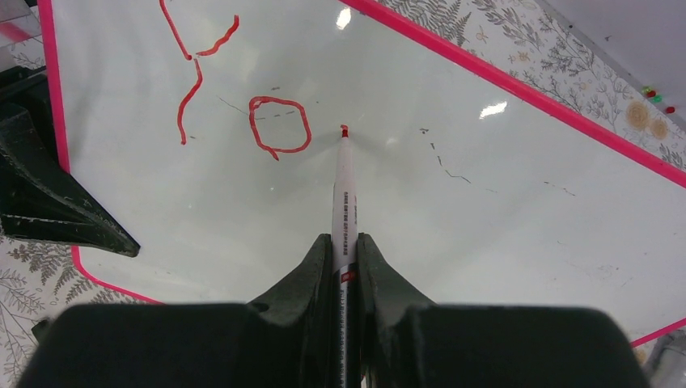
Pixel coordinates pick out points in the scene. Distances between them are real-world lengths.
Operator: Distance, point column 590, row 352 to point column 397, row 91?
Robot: Best guess: 148 mm.
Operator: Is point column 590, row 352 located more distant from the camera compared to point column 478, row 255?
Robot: No.
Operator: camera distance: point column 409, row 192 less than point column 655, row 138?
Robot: Yes.
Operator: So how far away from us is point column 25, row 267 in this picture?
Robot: Approximately 309 mm.
